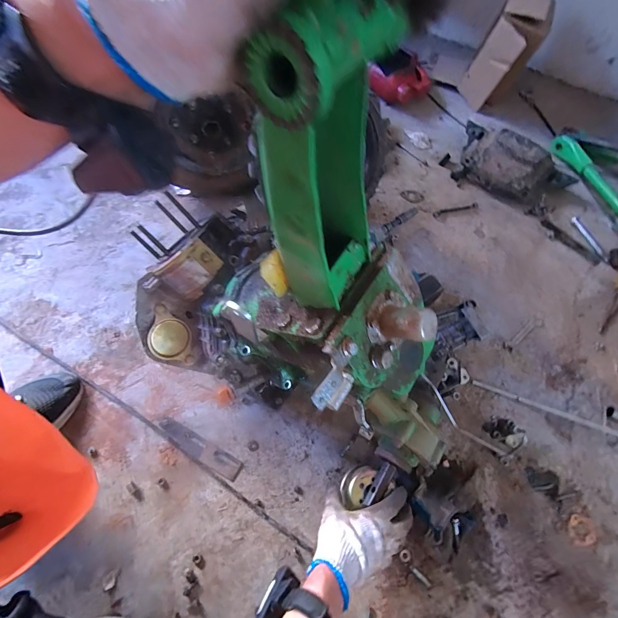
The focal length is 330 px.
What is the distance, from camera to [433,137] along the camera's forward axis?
1062 millimetres

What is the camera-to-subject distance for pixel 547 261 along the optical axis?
0.895m

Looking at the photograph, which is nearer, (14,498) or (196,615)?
(14,498)

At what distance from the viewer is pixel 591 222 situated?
964 mm

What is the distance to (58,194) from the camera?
849 mm

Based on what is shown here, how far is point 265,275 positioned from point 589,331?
90.5cm

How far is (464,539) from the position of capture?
1.994 feet

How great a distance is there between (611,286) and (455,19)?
3.669 ft

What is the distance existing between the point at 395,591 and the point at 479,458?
0.951 ft

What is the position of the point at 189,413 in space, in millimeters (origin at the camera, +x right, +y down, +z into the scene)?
(-241, 212, 663)

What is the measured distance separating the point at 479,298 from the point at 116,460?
887 millimetres

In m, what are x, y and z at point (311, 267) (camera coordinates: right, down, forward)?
(0.002, -0.036, 0.283)

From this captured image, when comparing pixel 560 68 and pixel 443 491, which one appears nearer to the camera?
pixel 443 491

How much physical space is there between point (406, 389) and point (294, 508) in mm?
398

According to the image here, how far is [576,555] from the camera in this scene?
61.5 centimetres

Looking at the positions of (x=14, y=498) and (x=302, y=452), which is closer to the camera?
(x=14, y=498)

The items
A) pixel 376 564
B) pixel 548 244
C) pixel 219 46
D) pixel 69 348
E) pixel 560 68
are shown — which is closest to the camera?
pixel 219 46

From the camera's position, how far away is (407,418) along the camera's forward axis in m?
0.523

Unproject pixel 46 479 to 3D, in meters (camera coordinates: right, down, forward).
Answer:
(-0.287, 0.186, 0.359)

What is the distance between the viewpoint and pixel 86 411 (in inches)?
25.70

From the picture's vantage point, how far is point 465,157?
1006 millimetres

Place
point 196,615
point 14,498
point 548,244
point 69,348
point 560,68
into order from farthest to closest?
point 560,68 → point 548,244 → point 69,348 → point 196,615 → point 14,498

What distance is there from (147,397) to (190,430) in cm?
11.6
